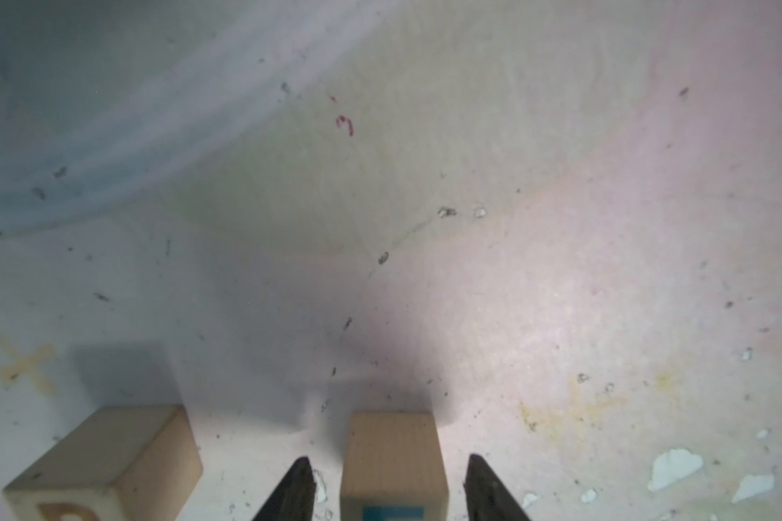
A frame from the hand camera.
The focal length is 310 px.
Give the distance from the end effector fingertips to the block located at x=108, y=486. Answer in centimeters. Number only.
7.6
